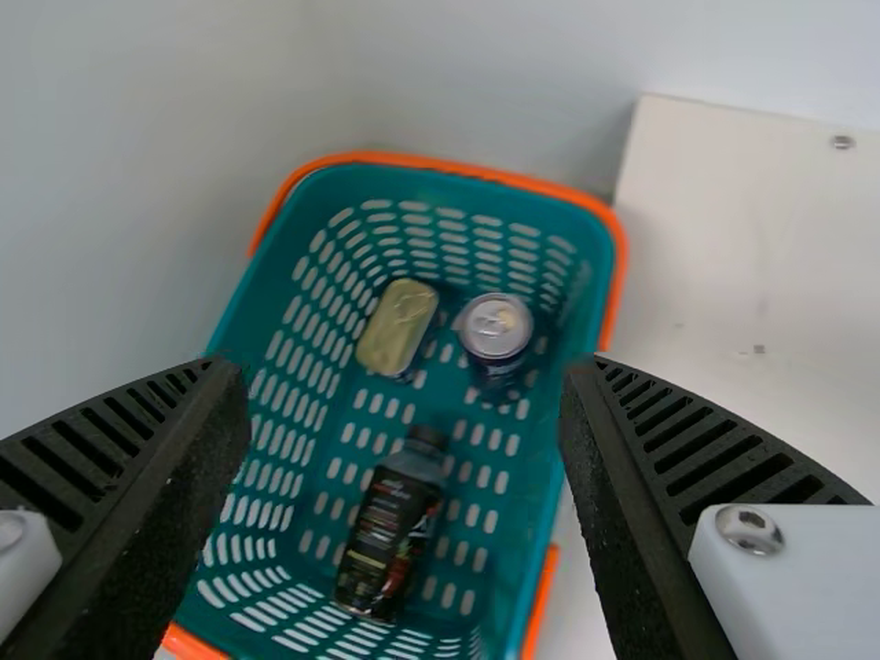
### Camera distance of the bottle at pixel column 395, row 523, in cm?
44.5 centimeters

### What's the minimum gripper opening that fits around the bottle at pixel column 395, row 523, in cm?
6.0 centimeters

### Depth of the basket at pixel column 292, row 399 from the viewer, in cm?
47.8 centimeters

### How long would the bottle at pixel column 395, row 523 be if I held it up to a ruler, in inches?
6.3 inches

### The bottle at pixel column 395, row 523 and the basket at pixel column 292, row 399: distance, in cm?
14.0 centimeters

